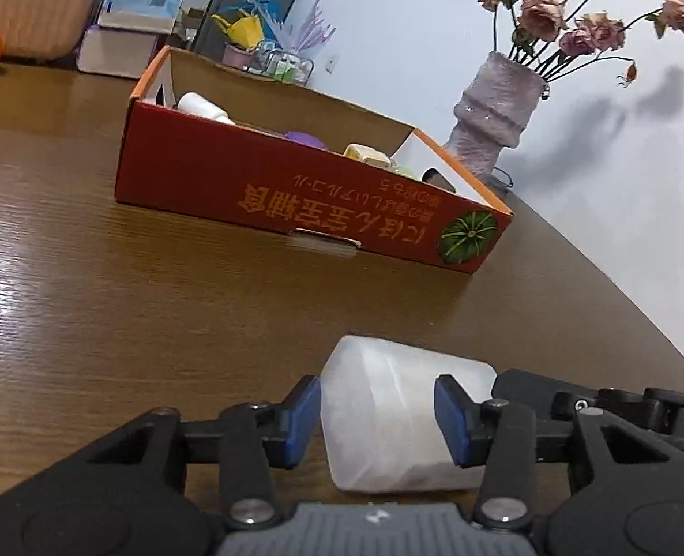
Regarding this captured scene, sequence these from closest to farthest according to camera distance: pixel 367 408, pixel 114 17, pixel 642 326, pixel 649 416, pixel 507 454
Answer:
pixel 507 454 < pixel 649 416 < pixel 367 408 < pixel 114 17 < pixel 642 326

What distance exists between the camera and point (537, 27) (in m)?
0.484

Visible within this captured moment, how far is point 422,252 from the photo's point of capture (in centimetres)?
36.2

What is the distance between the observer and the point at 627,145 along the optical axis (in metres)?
0.657

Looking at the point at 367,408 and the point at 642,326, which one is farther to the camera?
the point at 642,326

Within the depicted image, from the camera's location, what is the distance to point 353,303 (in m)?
0.279

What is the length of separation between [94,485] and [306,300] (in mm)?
205

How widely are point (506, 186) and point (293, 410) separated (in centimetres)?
85.9

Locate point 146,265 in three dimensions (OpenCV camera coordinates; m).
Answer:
(-0.110, -0.007, 0.224)

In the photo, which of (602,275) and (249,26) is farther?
(249,26)

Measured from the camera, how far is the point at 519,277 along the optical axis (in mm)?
460

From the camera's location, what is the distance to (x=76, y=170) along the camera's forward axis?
267 millimetres

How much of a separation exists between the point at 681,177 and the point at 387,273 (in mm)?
615

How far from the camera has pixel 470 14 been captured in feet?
3.605

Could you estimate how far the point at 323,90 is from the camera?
187.1cm

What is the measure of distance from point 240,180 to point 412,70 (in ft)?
4.149

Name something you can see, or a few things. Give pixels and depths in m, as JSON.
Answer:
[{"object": "white bottle", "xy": [388, 425], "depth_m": 0.143}, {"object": "red box", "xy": [290, 195], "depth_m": 0.291}, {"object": "table", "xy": [94, 310], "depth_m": 0.182}]

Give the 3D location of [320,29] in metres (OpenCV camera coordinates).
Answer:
(-0.142, -1.335, 2.047)
